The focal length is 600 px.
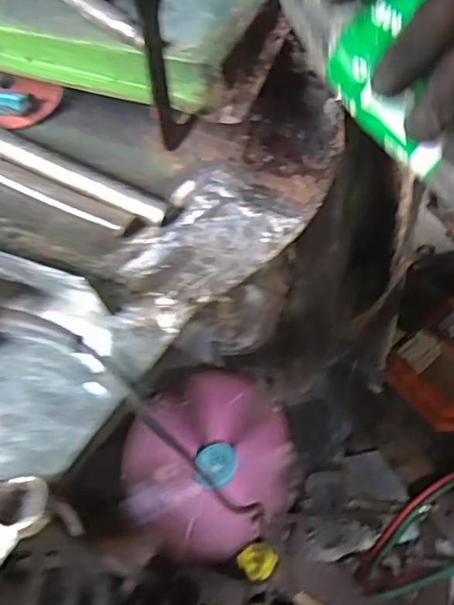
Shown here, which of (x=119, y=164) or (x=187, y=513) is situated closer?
(x=119, y=164)

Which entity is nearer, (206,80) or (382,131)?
(382,131)

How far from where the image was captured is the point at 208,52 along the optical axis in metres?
0.438

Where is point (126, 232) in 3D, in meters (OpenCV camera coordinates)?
(-0.079, -0.061, 0.506)

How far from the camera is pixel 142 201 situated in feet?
1.686

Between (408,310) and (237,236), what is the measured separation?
1.028 m

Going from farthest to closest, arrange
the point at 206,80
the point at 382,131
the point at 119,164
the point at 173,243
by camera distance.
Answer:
the point at 119,164 > the point at 173,243 > the point at 206,80 > the point at 382,131

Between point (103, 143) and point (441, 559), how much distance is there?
1.052 m

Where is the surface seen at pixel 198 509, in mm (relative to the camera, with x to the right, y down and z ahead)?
(-43, 384, 1237)

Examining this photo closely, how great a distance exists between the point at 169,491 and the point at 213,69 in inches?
38.27

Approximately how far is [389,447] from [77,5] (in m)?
1.123

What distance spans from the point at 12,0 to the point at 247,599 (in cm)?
110.4

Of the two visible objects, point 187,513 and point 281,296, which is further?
point 187,513

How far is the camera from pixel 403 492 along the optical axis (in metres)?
1.273

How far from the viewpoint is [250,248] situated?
20.05 inches

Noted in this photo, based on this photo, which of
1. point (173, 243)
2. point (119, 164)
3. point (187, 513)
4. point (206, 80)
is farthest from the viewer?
point (187, 513)

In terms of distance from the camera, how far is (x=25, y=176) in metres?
0.526

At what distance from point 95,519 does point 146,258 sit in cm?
105.5

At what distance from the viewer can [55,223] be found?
1.677ft

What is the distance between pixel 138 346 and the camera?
1.369ft

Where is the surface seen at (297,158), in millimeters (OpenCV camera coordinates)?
(68, -141, 562)

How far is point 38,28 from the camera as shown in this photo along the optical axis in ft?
1.553

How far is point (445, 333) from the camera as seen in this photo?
1.226m
